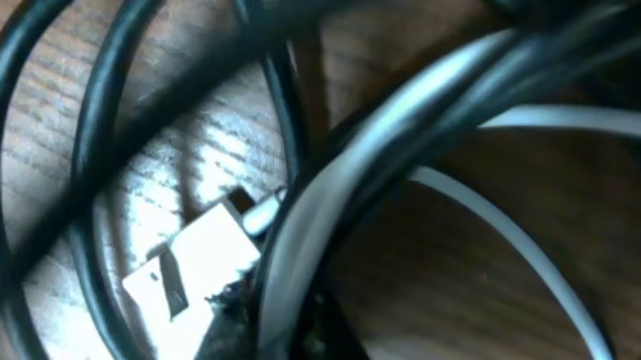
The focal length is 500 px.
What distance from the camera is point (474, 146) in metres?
0.09

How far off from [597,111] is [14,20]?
100mm

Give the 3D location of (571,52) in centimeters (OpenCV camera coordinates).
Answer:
(3.5, -1.8, 7.3)

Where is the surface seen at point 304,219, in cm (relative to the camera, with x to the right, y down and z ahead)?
(-0.3, 0.7, 8.3)

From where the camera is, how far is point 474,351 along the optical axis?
0.10 m

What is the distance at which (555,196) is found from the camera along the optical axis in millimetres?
90

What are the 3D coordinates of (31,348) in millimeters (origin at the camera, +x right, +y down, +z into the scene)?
(-64, 37, 104)

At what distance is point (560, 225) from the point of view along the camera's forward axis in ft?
0.30

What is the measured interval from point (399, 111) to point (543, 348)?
54 mm

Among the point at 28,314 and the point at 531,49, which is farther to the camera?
the point at 28,314

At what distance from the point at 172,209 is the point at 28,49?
0.133 ft

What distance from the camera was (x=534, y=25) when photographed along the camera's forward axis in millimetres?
75

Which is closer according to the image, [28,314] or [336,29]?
[336,29]

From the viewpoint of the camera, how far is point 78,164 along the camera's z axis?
0.303ft

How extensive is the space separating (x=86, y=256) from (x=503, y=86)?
0.270 feet

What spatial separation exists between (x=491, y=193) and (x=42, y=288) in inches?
3.68

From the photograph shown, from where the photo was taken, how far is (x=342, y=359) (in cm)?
7.2

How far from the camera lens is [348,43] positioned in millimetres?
84

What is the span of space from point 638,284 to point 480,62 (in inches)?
1.98

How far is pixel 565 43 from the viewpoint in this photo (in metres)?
0.07
